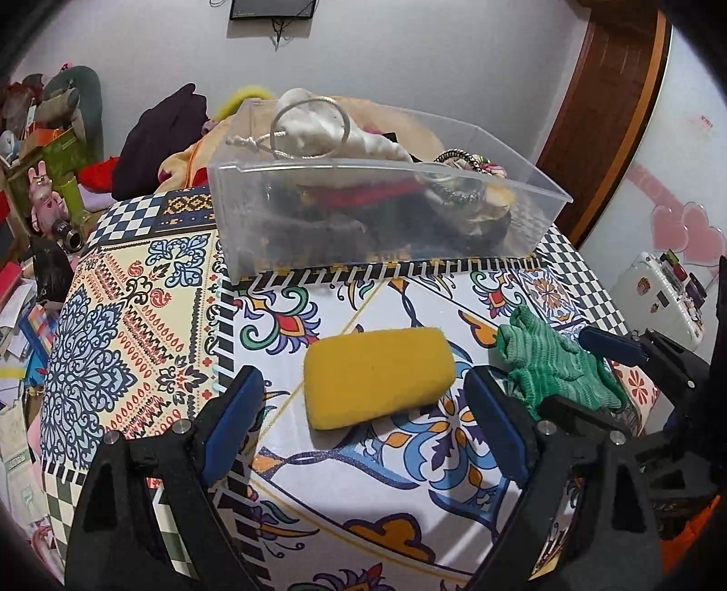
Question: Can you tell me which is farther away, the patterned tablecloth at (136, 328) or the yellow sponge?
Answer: The patterned tablecloth.

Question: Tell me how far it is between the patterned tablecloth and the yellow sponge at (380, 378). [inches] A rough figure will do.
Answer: 6 inches.

